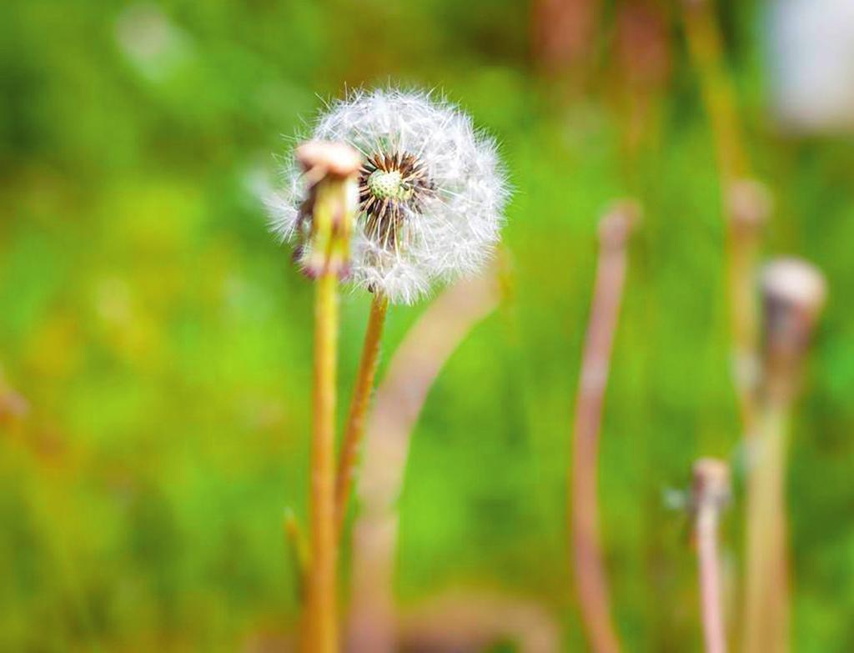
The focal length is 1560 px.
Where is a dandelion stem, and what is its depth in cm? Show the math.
Location: (359, 406)
Opposite edges: (339, 536), (381, 293)
Apparent size = √((381 − 339)² + (536 − 293)²) = 247 px
True size ≈ 4.3 cm
Depth = focal length × true size ÷ apparent size = 1560 × 4.3 ÷ 247 = 27.2 cm
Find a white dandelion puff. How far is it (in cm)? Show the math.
Location: (408, 192)
Opposite edges: (342, 100), (468, 274)
Apparent size = √((468 − 342)² + (274 − 100)²) = 215 px
True size ≈ 4.0 cm
Depth = focal length × true size ÷ apparent size = 1560 × 4.0 ÷ 215 = 29.0 cm
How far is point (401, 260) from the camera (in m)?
0.277
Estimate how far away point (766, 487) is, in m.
0.359
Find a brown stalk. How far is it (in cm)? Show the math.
Location: (326, 273)
Opposite edges: (318, 649), (330, 145)
Apparent size = √((330 − 318)² + (649 − 145)²) = 504 px
True size ≈ 8.1 cm
Depth = focal length × true size ÷ apparent size = 1560 × 8.1 ÷ 504 = 25.1 cm
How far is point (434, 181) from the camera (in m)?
0.292
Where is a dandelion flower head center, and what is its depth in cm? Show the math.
Location: (391, 194)
Opposite edges: (381, 246), (401, 152)
Apparent size = √((401 − 381)² + (246 − 152)²) = 96 px
True size ≈ 1.7 cm
Depth = focal length × true size ÷ apparent size = 1560 × 1.7 ÷ 96 = 27.6 cm
